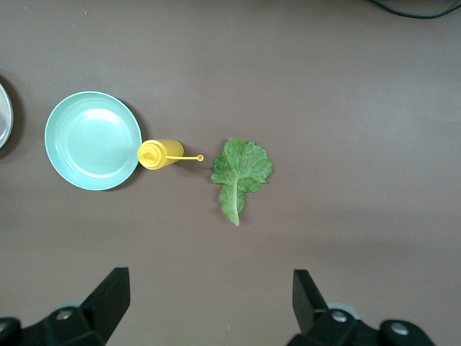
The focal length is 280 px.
Straight-line range from the fingertips to the leaf at (242, 167): 41 centimetres.
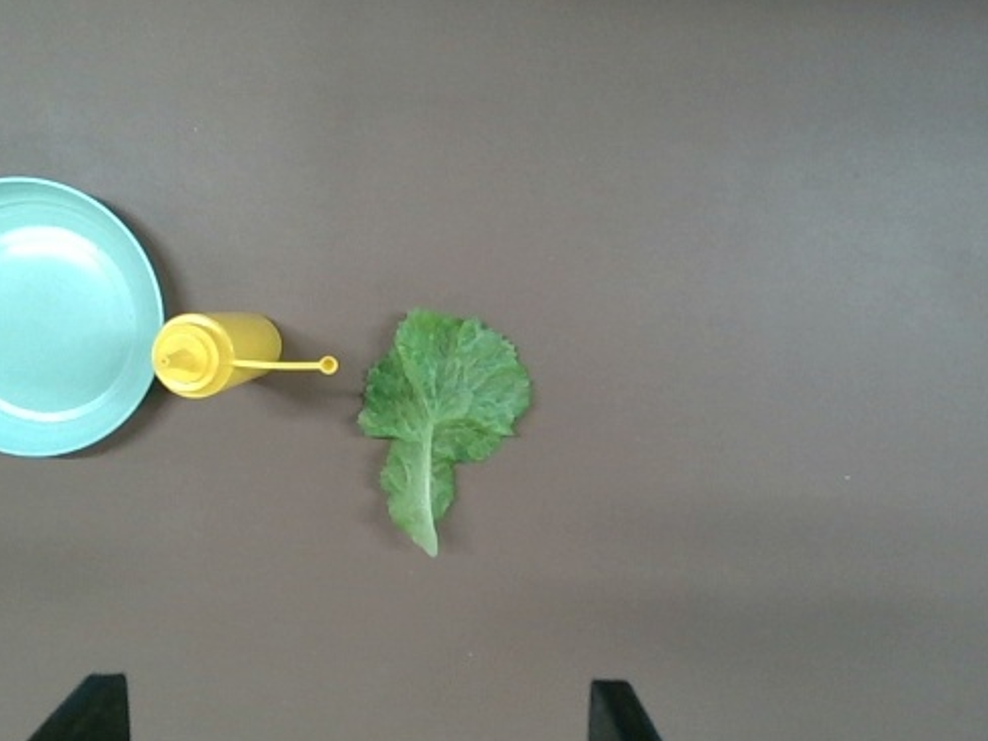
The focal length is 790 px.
Straight-line range from the fingertips to the leaf at (446, 393): 41 centimetres.
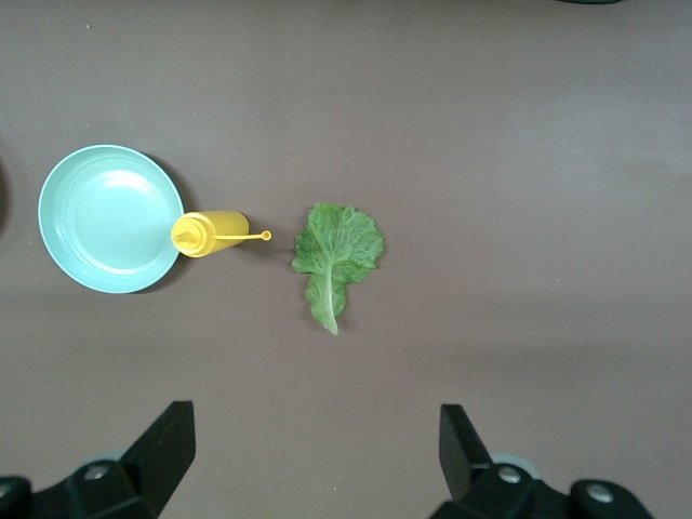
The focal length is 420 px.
Straight-line range from the fingertips to the yellow squeeze bottle at (205, 233): 31 centimetres.
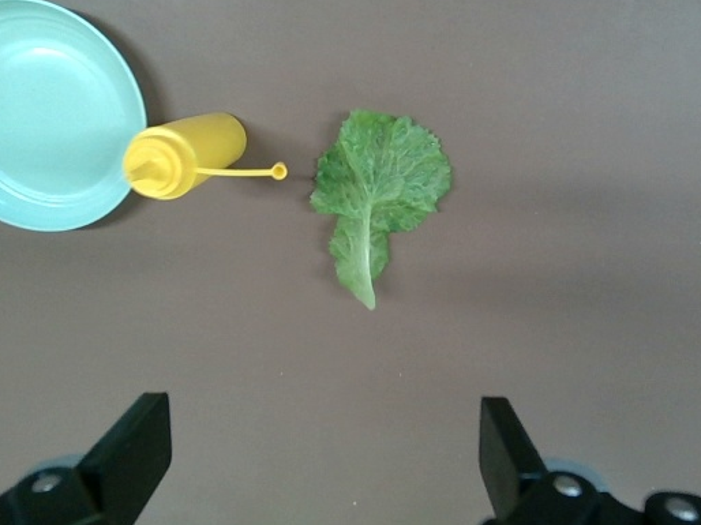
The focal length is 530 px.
Straight-line range from the fingertips to the yellow squeeze bottle at (172, 156): 22 centimetres.
